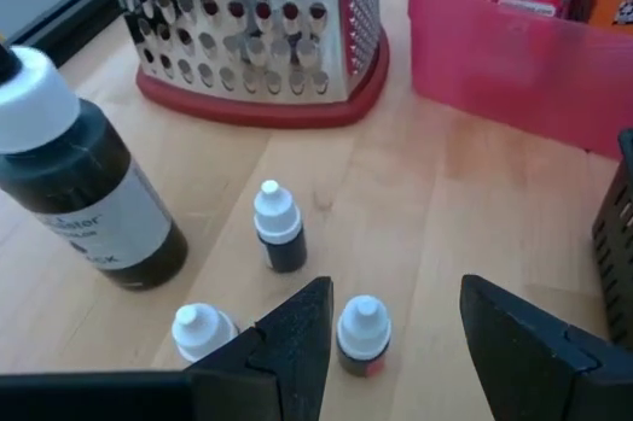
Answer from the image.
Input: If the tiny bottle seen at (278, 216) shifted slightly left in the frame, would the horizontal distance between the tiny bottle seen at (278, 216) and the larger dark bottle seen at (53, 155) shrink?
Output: yes
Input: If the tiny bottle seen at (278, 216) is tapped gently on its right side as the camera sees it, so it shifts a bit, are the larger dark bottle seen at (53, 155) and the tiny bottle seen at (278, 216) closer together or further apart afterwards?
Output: closer together
